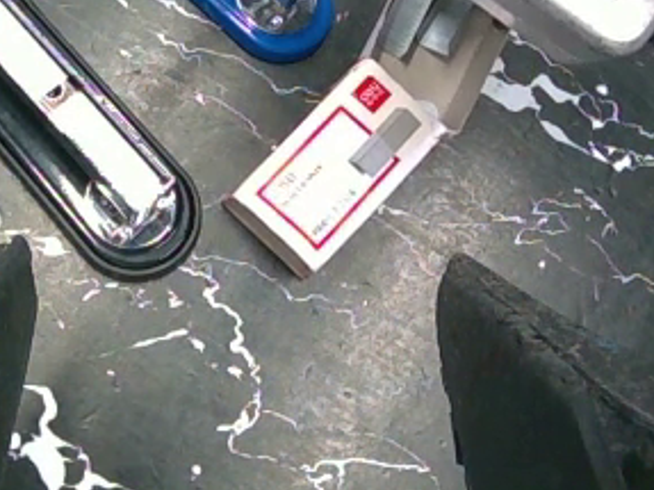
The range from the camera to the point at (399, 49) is 30.0 centimeters.
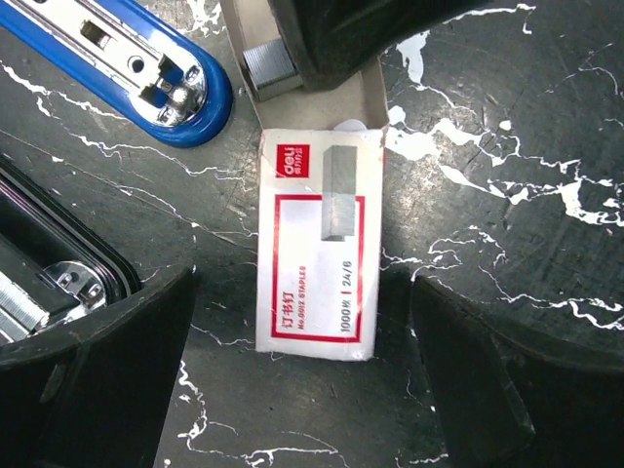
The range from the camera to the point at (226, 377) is 16.1 centimeters.
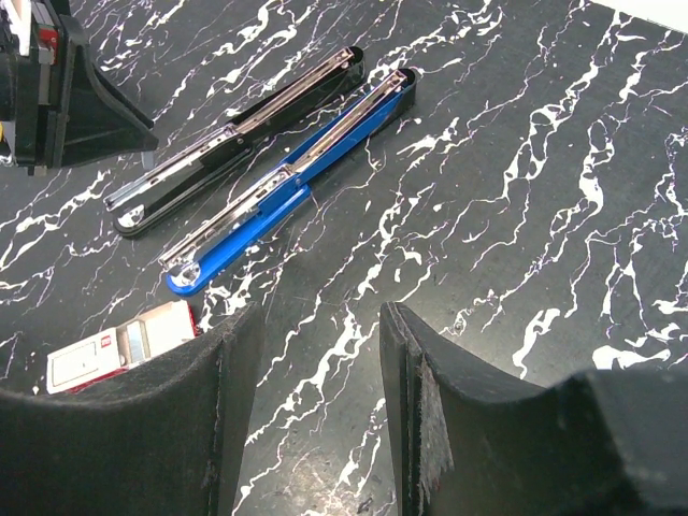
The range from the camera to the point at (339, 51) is 43.6 centimeters.
